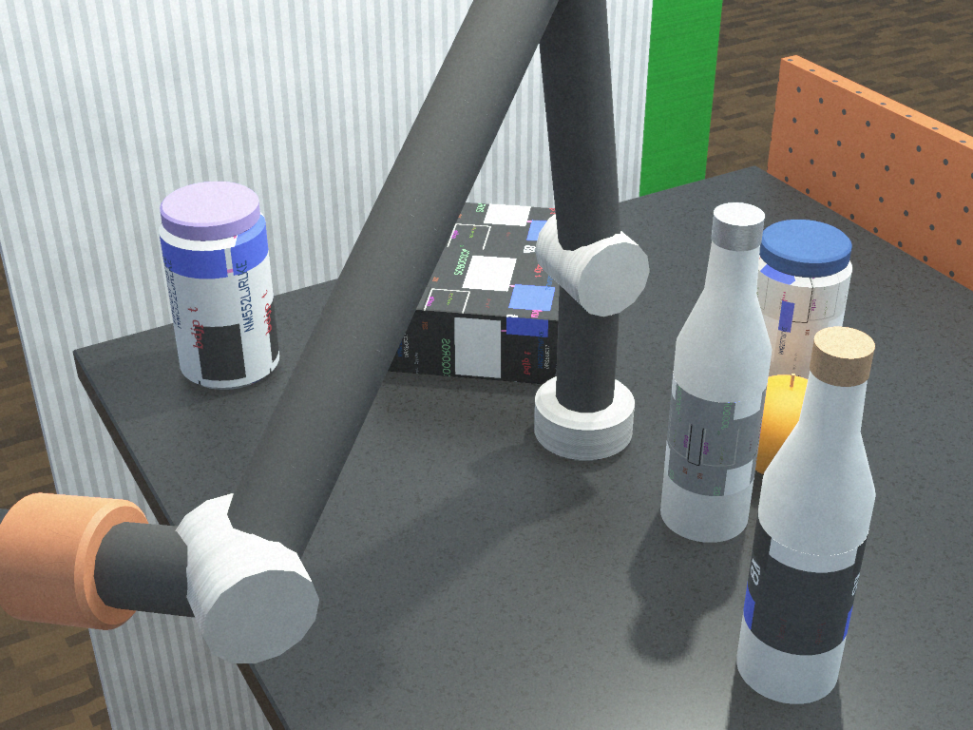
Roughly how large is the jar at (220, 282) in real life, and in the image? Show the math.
Actual span ≈ 15.9 cm
Opposite edges: (205, 183), (236, 387)
Span in pixels = √((236 − 205)² + (387 − 183)²) = 206 px
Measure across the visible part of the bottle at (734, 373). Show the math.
Actual span ≈ 5.8 cm
Opposite edges: (674, 367), (768, 377)
Span in pixels = √((768 − 674)² + (377 − 367)²) = 95 px
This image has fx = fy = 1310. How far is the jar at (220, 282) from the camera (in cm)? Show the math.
Distance = focal length × actual span ÷ span in pixels = 1310 × 15.9 ÷ 206 = 101.1 cm
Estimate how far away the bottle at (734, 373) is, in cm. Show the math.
Distance = focal length × actual span ÷ span in pixels = 1310 × 5.8 ÷ 95 = 80.0 cm
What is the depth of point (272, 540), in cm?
61.9
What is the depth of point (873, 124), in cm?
124.9
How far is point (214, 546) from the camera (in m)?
0.614
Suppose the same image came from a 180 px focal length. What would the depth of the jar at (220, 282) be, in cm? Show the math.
Distance = focal length × actual span ÷ span in pixels = 180 × 15.9 ÷ 206 = 13.9 cm
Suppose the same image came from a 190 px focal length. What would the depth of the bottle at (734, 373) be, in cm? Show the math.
Distance = focal length × actual span ÷ span in pixels = 190 × 5.8 ÷ 95 = 11.6 cm
